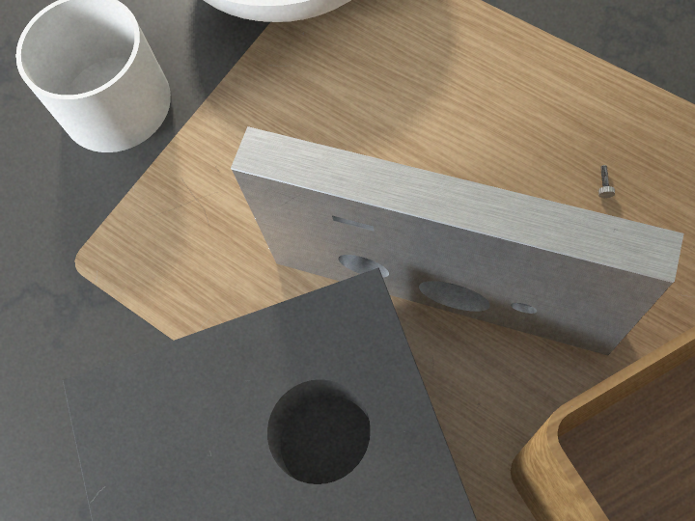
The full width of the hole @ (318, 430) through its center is 50mm.
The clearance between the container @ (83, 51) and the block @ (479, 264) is 118mm.
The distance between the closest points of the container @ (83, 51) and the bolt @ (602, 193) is 283mm.
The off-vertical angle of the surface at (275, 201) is 0 deg.
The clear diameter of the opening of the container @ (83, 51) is 70mm.
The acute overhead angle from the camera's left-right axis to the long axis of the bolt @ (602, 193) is 89 deg.
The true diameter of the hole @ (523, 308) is 14mm.
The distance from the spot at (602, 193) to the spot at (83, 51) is 351mm.
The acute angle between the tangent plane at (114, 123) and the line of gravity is 0 deg.
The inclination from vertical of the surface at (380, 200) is 89 deg.
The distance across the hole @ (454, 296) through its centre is 41mm.
